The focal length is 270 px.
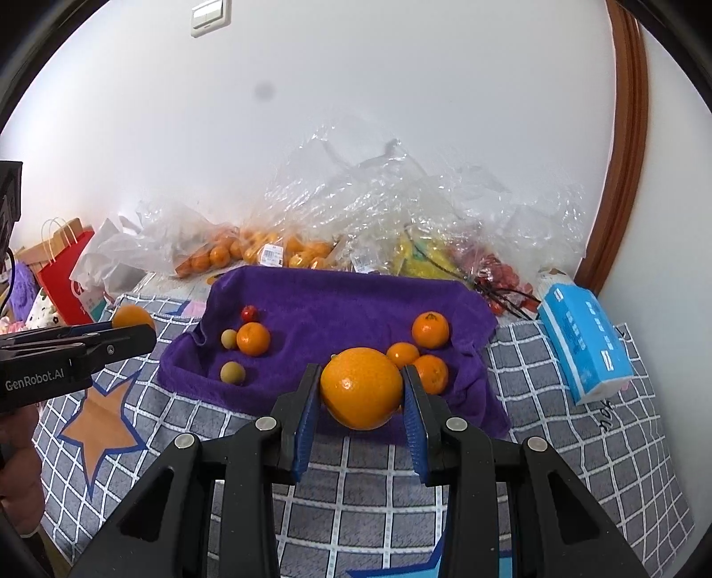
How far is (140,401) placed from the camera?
9.27 inches

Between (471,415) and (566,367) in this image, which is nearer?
(471,415)

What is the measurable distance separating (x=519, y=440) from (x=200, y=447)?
275 mm

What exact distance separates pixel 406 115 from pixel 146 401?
0.546 meters

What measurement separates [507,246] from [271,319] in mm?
381

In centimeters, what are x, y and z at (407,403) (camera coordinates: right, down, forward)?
(1.8, 4.0, 10.2)

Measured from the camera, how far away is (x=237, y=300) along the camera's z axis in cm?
37.0

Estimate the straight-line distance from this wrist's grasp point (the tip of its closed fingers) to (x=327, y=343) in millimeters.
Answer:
201

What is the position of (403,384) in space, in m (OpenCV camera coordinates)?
(0.017, 0.033, 0.108)

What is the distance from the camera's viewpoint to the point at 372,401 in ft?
0.321

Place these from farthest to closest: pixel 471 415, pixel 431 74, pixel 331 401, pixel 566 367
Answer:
pixel 431 74, pixel 566 367, pixel 471 415, pixel 331 401

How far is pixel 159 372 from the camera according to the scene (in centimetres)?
25.9

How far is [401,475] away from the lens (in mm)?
208

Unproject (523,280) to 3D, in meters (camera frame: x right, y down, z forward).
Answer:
(0.256, -0.035, 0.379)

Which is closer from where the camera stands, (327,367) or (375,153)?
(327,367)

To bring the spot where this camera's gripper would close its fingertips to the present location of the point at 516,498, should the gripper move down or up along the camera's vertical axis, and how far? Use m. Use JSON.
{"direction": "down", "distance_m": 0.019}

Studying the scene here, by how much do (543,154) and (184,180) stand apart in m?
0.707

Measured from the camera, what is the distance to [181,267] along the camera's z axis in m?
0.417

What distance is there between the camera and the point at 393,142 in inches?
15.49

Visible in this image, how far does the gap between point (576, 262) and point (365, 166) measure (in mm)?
500

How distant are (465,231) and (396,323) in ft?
0.555

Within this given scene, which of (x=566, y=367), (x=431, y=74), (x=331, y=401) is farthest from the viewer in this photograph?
(x=431, y=74)

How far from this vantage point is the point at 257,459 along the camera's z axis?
0.060 m

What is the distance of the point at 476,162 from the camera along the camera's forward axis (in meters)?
0.395

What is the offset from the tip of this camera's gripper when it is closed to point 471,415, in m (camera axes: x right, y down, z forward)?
(0.099, 0.065, 0.093)

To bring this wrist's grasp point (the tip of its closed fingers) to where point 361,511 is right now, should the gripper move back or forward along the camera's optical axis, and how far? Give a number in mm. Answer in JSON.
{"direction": "forward", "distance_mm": 52}

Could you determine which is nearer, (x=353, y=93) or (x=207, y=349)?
(x=207, y=349)
